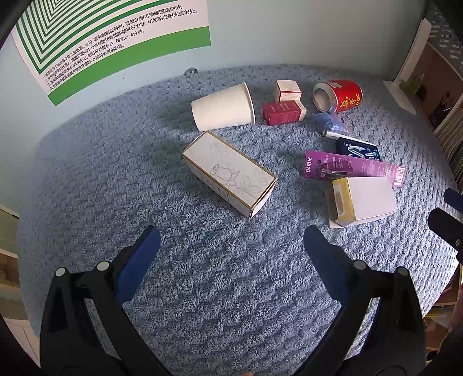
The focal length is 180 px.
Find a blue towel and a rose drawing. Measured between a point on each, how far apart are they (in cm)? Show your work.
Blue towel: at (202, 275), depth ≈ 19.7 cm
Rose drawing: at (229, 173), depth ≈ 20.0 cm
Offset across the image ≈ 12.9 cm
Depth offset = 20.0 - 19.7 = 0.3 cm
Total distance = √(offset across the image² + depth offset²) = √(12.9² + 0.3²) = 12.9 cm
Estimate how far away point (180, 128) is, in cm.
29.4
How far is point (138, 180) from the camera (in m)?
0.254
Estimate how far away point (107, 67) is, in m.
0.281
